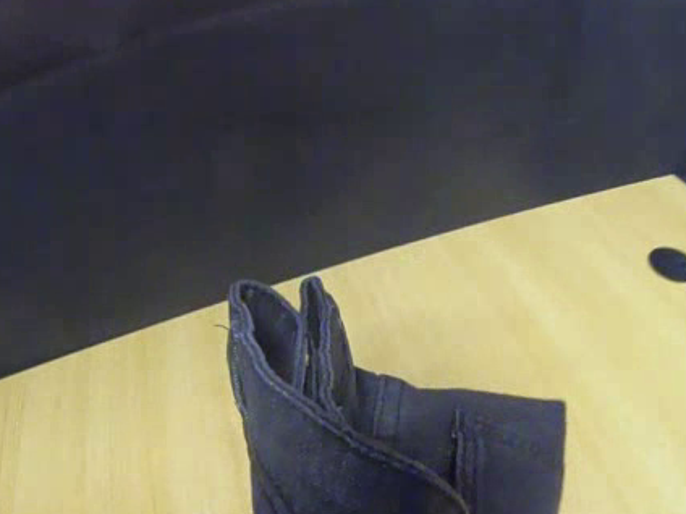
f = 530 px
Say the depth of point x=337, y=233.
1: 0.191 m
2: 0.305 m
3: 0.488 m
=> 3
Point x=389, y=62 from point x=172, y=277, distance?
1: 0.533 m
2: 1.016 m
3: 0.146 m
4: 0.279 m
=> 4
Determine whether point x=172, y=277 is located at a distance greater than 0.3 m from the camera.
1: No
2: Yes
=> 2
